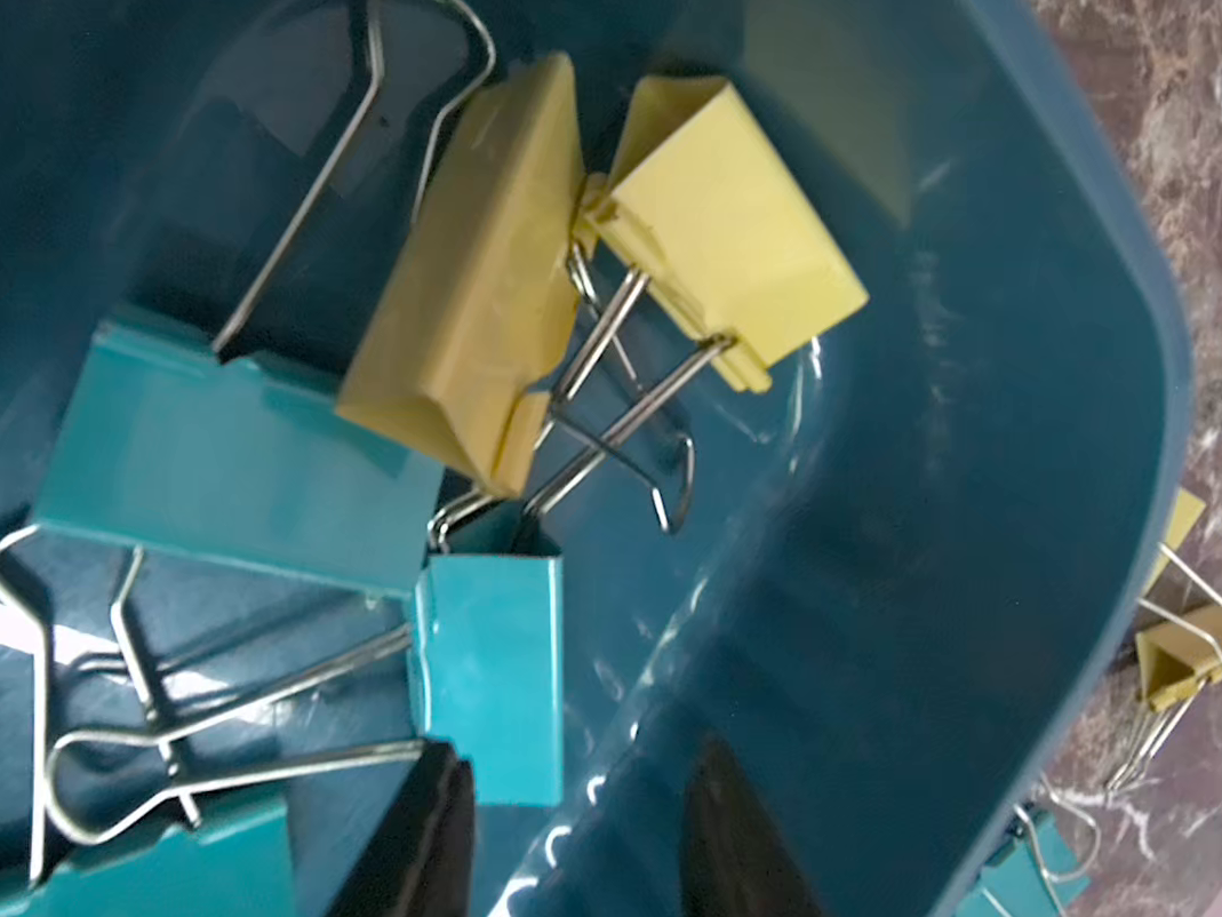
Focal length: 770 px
Query: Imagine someone sliding the yellow binder clip near (696, 209) over to the teal clip near (208, 461). Right or left, in the image?
Result: Left
Query: Is the width of the yellow binder clip near (696, 209) smaller than 2 inches?
Result: Yes
Query: Picture-wise, does getting the teal clip near (208, 461) to the yellow binder clip near (696, 209) require moving it down or up?
Result: Up
